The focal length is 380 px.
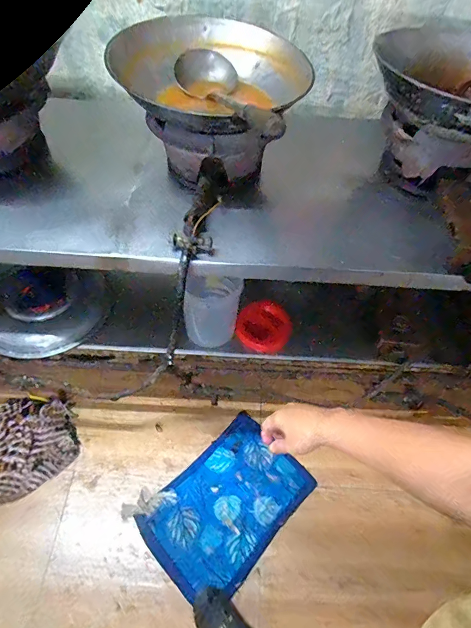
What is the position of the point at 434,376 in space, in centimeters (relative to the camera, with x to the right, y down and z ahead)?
(60.2, 18.9, 115.0)

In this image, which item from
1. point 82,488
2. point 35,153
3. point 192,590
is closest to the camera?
point 35,153

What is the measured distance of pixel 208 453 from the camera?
4.277 ft

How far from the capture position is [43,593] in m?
1.066

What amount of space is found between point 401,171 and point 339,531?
1.090m

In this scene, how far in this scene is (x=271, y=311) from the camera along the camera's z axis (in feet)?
3.888

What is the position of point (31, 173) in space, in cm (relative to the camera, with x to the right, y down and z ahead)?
(-50.7, -34.9, 94.6)

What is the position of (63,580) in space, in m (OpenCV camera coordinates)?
(-0.488, 0.756, 1.079)

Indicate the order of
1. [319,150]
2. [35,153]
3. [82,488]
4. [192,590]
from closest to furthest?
1. [35,153]
2. [192,590]
3. [82,488]
4. [319,150]

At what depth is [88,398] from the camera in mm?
1395

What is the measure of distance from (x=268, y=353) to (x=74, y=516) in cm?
78.0

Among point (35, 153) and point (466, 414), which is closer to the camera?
point (35, 153)

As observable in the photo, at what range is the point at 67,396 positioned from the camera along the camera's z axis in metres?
1.384

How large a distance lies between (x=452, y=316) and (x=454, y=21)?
0.859 metres

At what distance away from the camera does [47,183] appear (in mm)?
965

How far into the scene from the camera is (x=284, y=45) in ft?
2.894

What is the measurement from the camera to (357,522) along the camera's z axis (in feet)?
4.021

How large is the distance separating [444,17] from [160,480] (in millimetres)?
1653

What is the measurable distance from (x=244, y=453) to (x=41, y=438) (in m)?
0.698

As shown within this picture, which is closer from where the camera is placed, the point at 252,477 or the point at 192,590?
the point at 192,590

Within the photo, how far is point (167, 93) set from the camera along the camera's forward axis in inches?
33.43

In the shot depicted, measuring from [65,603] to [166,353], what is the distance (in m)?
0.737
